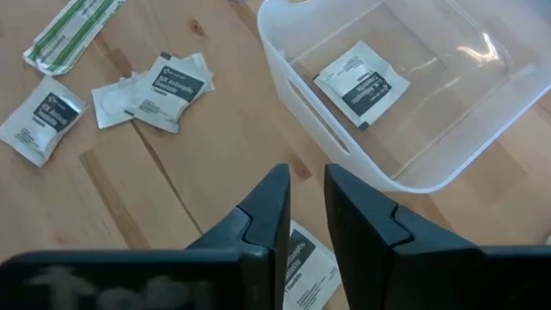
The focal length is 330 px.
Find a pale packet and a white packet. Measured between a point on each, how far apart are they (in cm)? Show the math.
Pale packet: at (177, 81), depth ≈ 25.7 cm
White packet: at (49, 112), depth ≈ 24.7 cm
Offset in the image plane ≈ 9.8 cm
Depth offset = 25.7 - 24.7 = 1.0 cm
Distance = √(offset in the image plane² + depth offset²) = √(9.8² + 1.0²) = 9.9 cm
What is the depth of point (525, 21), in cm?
28.7
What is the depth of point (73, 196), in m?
0.231
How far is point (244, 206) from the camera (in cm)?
7.5
